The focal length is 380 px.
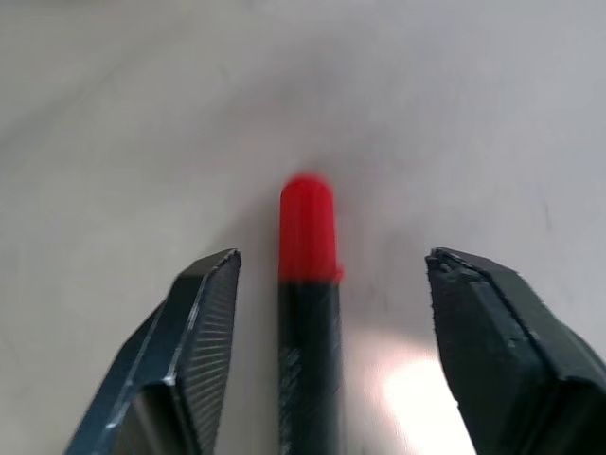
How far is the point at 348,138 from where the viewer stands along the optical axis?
0.131 m

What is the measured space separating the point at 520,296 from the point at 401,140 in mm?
78

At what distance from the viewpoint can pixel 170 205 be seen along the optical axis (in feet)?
0.392

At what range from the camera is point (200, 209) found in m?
0.120

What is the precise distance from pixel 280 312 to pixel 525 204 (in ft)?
0.303

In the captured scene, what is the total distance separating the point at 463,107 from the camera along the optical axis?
140 millimetres

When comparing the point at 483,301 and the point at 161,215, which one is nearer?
the point at 483,301

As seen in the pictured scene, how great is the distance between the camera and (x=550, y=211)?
0.418 feet

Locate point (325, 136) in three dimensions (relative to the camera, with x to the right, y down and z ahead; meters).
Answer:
(0.010, -0.032, 0.131)

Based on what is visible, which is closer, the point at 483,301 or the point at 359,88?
the point at 483,301

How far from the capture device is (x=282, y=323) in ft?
0.340

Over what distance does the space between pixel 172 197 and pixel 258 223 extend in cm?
2.9

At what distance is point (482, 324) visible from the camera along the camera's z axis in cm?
6.8

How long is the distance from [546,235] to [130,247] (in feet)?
0.446

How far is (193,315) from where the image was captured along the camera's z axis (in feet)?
0.222

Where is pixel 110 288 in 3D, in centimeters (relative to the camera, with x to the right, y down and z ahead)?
(-5.6, 1.8, 11.0)

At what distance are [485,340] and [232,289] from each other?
60 millimetres

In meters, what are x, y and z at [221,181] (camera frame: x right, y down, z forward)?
(-0.025, -0.015, 0.123)

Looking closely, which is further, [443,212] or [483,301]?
[443,212]

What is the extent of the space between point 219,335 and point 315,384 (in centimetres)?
3.2

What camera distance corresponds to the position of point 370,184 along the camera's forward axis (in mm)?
126
